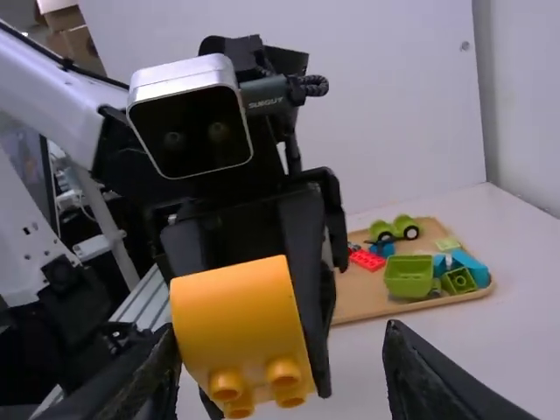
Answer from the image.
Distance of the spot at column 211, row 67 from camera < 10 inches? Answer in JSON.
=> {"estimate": true}
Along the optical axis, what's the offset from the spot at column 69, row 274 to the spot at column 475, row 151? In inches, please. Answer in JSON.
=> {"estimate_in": 16}
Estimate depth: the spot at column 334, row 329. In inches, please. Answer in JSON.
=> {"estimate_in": 19}
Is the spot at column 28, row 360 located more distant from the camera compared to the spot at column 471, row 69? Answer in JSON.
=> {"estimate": false}
